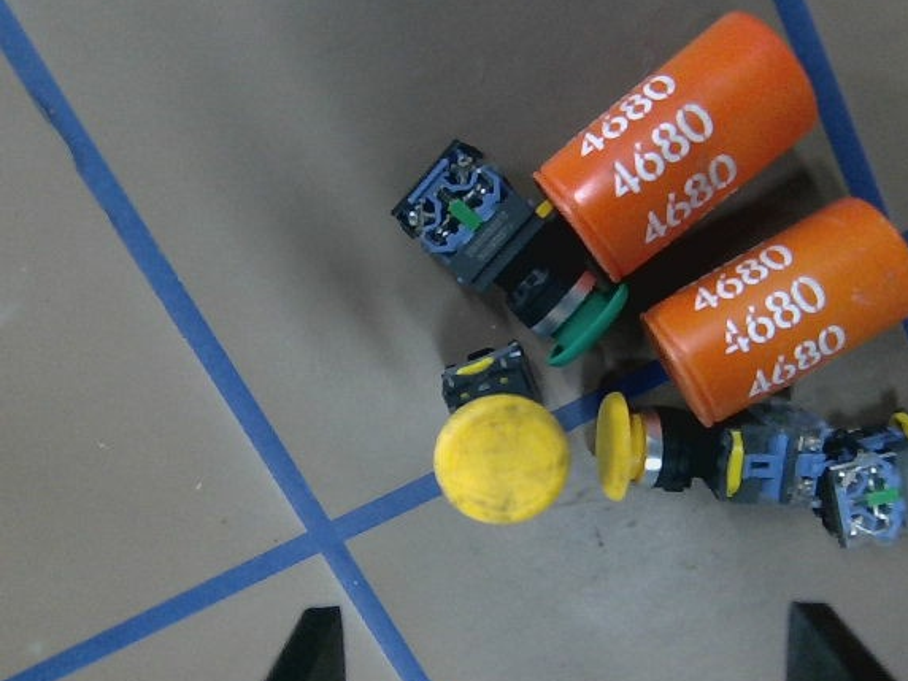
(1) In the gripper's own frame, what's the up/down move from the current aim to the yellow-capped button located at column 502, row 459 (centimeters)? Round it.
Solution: up: 2
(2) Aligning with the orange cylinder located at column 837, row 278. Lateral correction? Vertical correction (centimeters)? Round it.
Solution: right: 9, up: 7
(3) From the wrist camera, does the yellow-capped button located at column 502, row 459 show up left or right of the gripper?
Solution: left
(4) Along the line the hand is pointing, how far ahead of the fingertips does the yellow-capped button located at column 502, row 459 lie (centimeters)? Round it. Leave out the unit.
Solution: 5
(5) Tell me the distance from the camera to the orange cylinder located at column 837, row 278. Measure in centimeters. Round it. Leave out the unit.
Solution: 23
